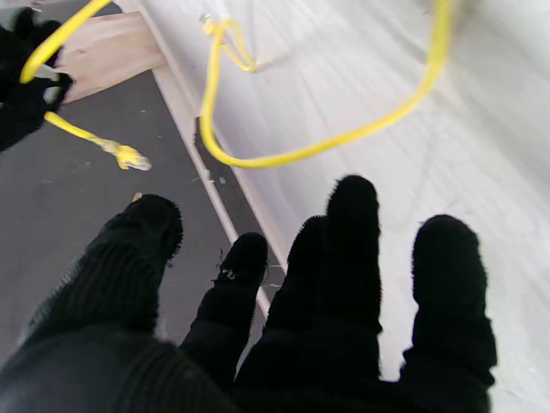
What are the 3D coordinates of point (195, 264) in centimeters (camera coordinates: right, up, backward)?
(-13.8, -9.9, -52.7)

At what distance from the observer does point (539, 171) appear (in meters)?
0.121

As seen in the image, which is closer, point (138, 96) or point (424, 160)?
point (424, 160)

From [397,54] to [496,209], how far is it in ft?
0.270

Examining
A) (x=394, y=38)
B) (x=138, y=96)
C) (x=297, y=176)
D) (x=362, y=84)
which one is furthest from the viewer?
(x=138, y=96)

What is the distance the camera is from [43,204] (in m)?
0.542

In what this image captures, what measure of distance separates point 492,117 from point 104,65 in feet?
2.444

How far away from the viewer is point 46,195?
549mm

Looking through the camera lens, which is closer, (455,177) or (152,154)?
(455,177)

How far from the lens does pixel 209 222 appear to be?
1.834ft

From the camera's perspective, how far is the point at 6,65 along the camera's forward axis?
0.532 feet

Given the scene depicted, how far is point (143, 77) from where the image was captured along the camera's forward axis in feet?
2.164

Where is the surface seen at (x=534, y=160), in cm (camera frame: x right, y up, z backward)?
(9.4, 1.7, -12.1)

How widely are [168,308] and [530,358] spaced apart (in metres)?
0.460

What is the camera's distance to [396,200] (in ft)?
0.655

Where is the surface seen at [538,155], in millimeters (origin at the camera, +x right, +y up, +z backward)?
(94, 18, -119)

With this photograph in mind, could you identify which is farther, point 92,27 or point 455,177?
point 92,27

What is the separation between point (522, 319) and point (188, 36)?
1.408 ft

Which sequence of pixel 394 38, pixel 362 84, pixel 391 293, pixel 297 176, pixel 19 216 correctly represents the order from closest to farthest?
pixel 394 38
pixel 362 84
pixel 391 293
pixel 297 176
pixel 19 216

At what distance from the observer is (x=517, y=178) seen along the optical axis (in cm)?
13.0

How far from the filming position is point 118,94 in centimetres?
64.1

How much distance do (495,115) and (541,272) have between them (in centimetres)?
7.0

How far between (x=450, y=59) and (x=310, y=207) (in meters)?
0.201
